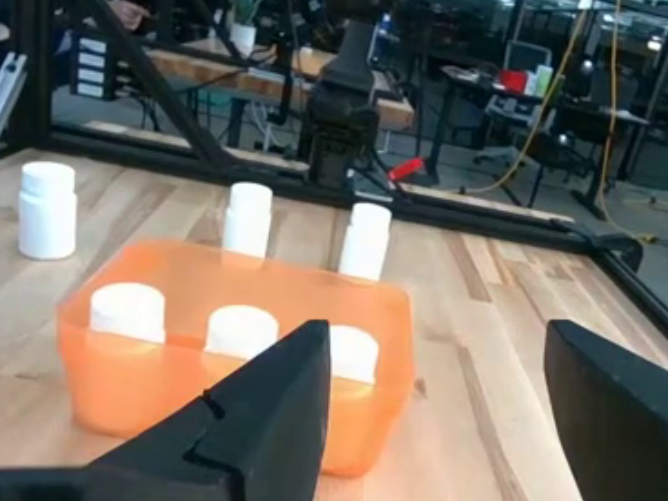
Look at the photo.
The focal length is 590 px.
- How long is it, one of the pill bottles? Answer in a sentence.
- Measured along its longest side, one of the pill bottles is about 78mm.
- Do you think the basket or the pill bottles is closer to the camera? Answer in a sentence.
- In the depth comparison of the basket and the pill bottles, the closer one is the basket.
